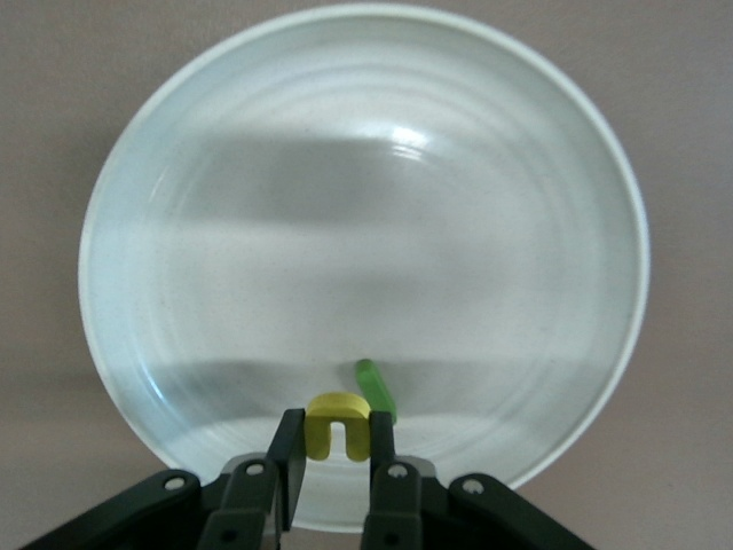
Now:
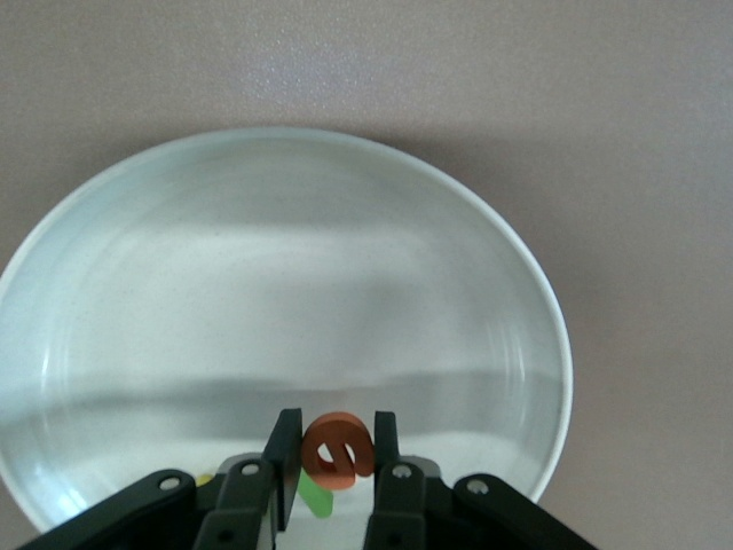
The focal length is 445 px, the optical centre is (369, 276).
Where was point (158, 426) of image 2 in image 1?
[233, 329]
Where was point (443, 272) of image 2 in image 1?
[523, 176]
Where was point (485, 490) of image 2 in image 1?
on the gripper
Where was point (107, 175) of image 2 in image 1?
[221, 49]
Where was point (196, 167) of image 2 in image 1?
[302, 51]
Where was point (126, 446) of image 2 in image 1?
[201, 347]
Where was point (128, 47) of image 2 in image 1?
out of view
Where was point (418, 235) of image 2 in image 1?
[503, 137]
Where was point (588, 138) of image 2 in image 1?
[671, 45]
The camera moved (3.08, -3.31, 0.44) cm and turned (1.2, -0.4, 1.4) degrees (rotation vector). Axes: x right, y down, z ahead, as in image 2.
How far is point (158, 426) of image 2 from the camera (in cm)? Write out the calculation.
Match in image 1: (233, 329)
Lens distortion: small
Without the rotation = (233, 329) rotated by (-1.2, 0.4, -1.4) degrees = (237, 342)
Parallax in y = 342 - 426 = -84 px
Pixels from centre = 342 - 276 = 66 px
Depth = (focal length * move down - pixels from centre * move ahead) / parallax = (445 * (-3.31) - 66 * 0.44) / (-84) = (-1472.95 - 29.04) / (-84) = -1501.99 / (-84) = 17.9 cm
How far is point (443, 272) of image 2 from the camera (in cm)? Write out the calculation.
Match in image 1: (523, 176)
Lens distortion: small
Without the rotation = (523, 176) rotated by (-1.2, 0.4, -1.4) degrees = (523, 182)
Parallax in y = 182 - 272 = -90 px
Pixels from centre = 182 - 276 = -94 px
Depth = (focal length * move down - pixels from centre * move ahead) / parallax = (445 * (-3.31) - (-94) * 0.44) / (-90) = (-1472.95 - (-41.36)) / (-90) = -1431.59 / (-90) = 15.9 cm
